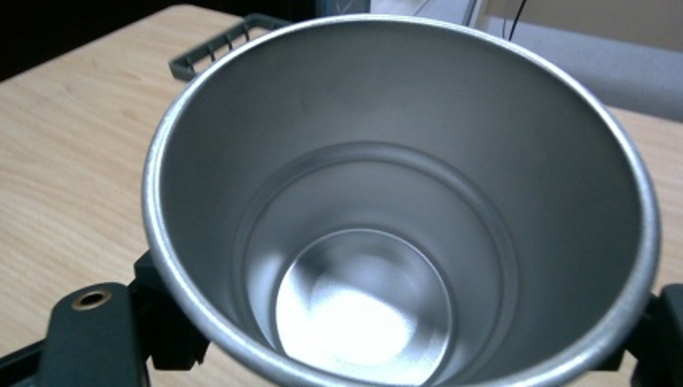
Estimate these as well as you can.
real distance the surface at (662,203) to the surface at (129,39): 61.7 cm
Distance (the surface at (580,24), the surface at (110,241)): 158.8 cm
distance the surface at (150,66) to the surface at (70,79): 8.7 cm
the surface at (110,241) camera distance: 25.2 cm
